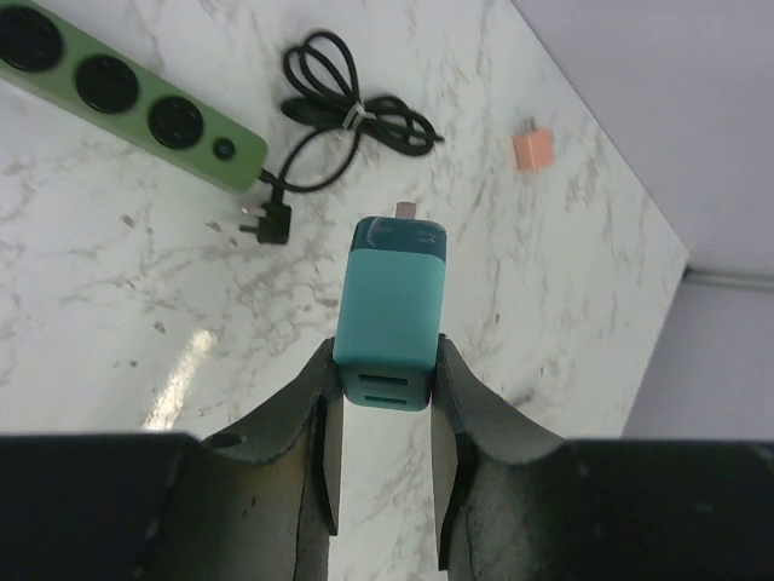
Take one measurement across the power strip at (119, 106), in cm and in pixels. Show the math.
Physical size ≈ 4.7 cm
Edges: (108, 129), (140, 67)
Apparent size = √((140 − 108)² + (129 − 67)²) = 70 px
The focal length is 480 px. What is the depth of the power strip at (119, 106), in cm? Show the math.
Depth = focal length × physical size / apparent size = 480 × 4.7 / 70 = 32.2 cm
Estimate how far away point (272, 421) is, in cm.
8.4
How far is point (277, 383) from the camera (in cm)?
43.8
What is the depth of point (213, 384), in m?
0.405
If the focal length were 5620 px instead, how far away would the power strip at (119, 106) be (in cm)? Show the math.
Depth = focal length × physical size / apparent size = 5620 × 4.7 / 70 = 377.3 cm
